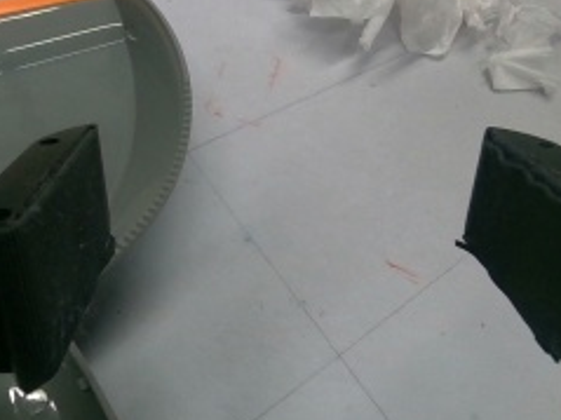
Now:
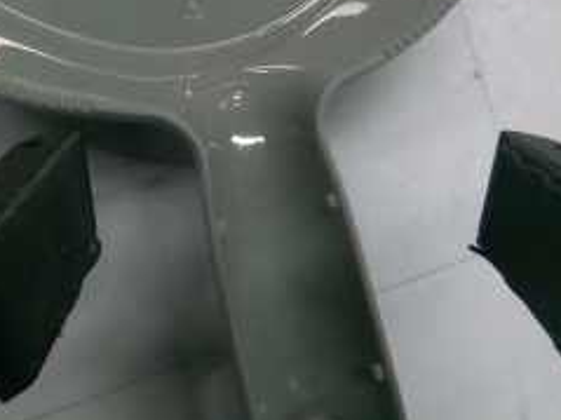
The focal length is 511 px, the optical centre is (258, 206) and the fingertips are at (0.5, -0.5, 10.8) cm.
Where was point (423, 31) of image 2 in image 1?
[153, 213]
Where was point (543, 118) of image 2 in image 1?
[317, 254]
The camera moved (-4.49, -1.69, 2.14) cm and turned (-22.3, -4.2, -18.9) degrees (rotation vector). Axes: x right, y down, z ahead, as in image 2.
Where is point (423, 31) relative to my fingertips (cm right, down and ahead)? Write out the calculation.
Same point in image 1: (153, 213)
Lens distortion: small
Corrected for the turn = (153, 213) rotated by (22.3, 4.2, 18.9) degrees = (222, -23)
Disparity in x = 222 − 423 = -201 px
Pixels from centre = 222 − 258 = -36 px
Depth = (focal length × move right − pixels from centre × move ahead) ÷ disparity = (511 × (-4.49) − (-36) × 2.14) ÷ (-201) = (-2294.39 − (-77.04)) ÷ (-201) = -2217.35 ÷ (-201) = 11.0 cm
Right of the camera = (x − centre x) × depth ÷ focal length = (423 − 258) × 11.0 ÷ 511 = 3.6 cm
Down from the camera = (y − centre y) × depth ÷ focal length = (31 − 206) × 11.0 ÷ 511 = -3.8 cm
Offset = (right, down, depth) − fingertips = (3.6, -3.8, 11.0) − (0.5, -0.5, 10.8) = (3.1, -3.3, 0.2) cm
Between the fingers? no
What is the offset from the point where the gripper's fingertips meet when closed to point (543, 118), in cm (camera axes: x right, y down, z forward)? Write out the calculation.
Same point in image 1: (317, 254)
Lens distortion: small
Corrected for the turn = (317, 254) rotated by (22.3, 4.2, 18.9) degrees = (372, 78)
Disparity in x = 372 − 543 = -171 px
Pixels from centre = 372 − 258 = 114 px
Depth = (focal length × move right − pixels from centre × move ahead) ÷ disparity = (511 × (-4.49) − 114 × 2.14) ÷ (-171) = (-2294.39 − 243.96) ÷ (-171) = -2538.35 ÷ (-171) = 14.8 cm
Right of the camera = (x − centre x) × depth ÷ focal length = (543 − 258) × 14.8 ÷ 511 = 8.3 cm
Down from the camera = (y − centre y) × depth ÷ focal length = (118 − 206) × 14.8 ÷ 511 = -2.5 cm
Offset = (right, down, depth) − fingertips = (8.3, -2.5, 14.8) − (0.5, -0.5, 10.8) = (7.8, -2.0, 4.0) cm
Between the fingers? no
